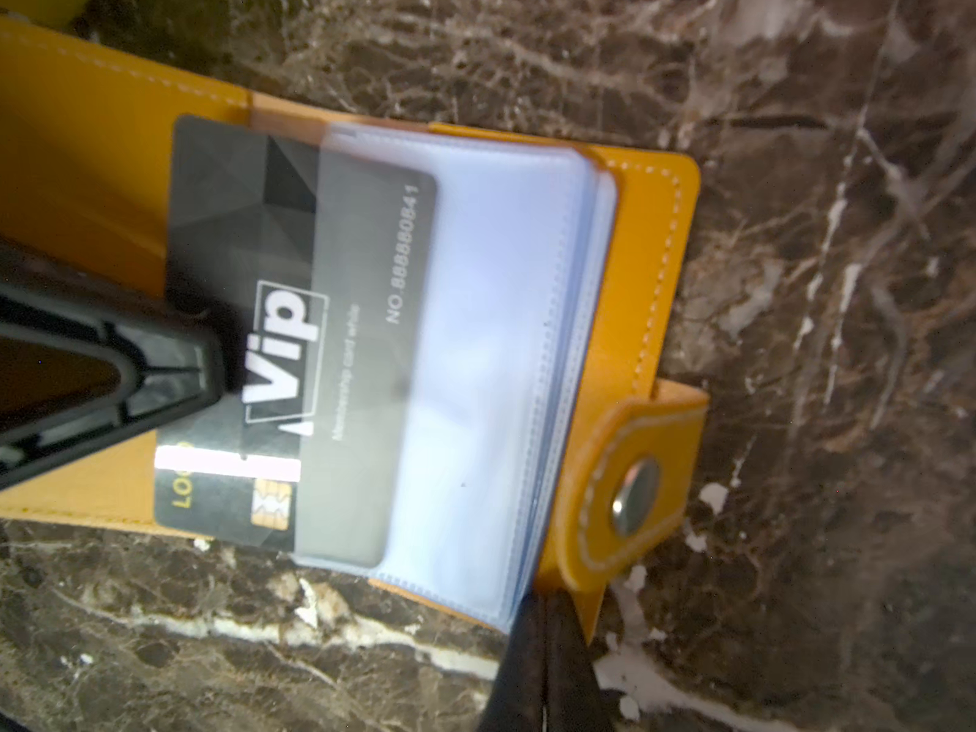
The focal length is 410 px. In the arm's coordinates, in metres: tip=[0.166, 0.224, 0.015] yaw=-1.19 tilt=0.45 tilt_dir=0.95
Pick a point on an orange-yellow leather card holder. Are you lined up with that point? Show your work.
Orange-yellow leather card holder: at (71, 111)
Going straight down, the gripper lands at: (545, 598)
Offset right in the picture ≈ -0.109 m
Offset up in the picture ≈ 0.109 m
Picture right, in the arm's axes = (cos(yaw), sin(yaw)) = (cos(-1.19), sin(-1.19)) = (0.372, -0.928)
Picture up, in the arm's axes = (-sin(yaw), cos(yaw)) = (0.928, 0.372)
Move = offset right × picture right + offset up × picture up = -0.109 × (0.372, -0.928) + 0.109 × (0.928, 0.372) = (0.061, 0.142) m
Target = tip + move = (0.166, 0.224) + (0.061, 0.142) = (0.227, 0.366) m
Distance to move = √(0.061² + 0.142²) = 0.155 m
Lined up (within 0.02 m)? 0.155 ≥ 0.02, so no
